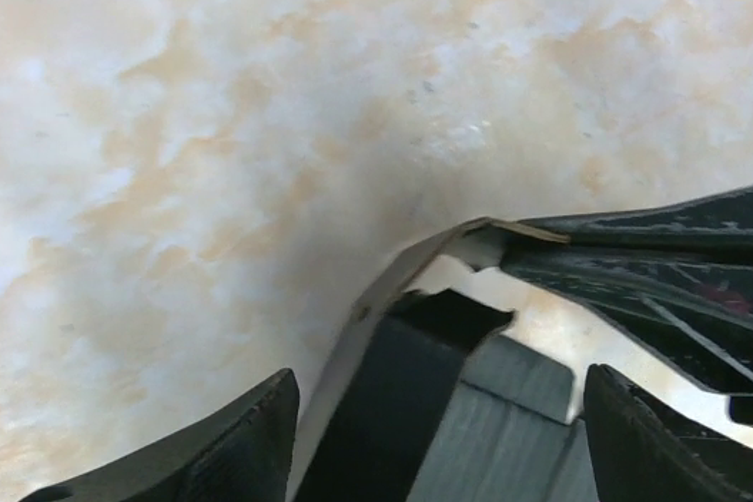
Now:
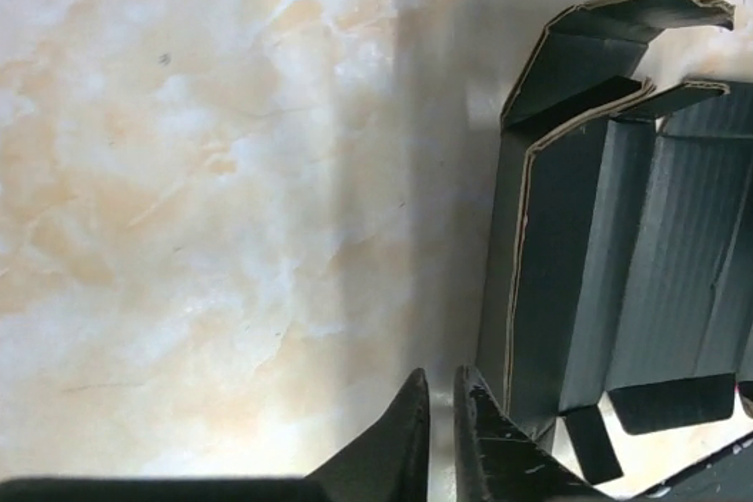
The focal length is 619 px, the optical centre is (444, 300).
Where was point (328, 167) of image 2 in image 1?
[229, 371]
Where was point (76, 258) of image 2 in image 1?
hidden
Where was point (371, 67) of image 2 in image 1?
[242, 281]
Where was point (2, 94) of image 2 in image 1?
out of view
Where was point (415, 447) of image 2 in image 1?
on the gripper
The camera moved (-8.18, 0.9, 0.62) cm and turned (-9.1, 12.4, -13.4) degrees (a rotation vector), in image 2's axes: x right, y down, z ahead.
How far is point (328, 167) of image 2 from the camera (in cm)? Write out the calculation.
Same point in image 1: (229, 371)
Lens distortion: small
Corrected for the turn = (229, 371) rotated by (9.1, -12.4, 13.4) degrees = (64, 201)
Parallax in x = 64 - 328 = -264 px
Pixels from centre = 64 - 444 = -380 px
Depth = (focal length * move right - pixels from centre * move ahead) / parallax = (619 * (-8.18) - (-380) * 0.62) / (-264) = (-5063.42 - (-235.6)) / (-264) = -4827.82 / (-264) = 18.3 cm
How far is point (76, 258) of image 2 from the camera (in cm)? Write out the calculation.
Same point in image 1: hidden, so can't triangulate
Depth: about 16.0 cm
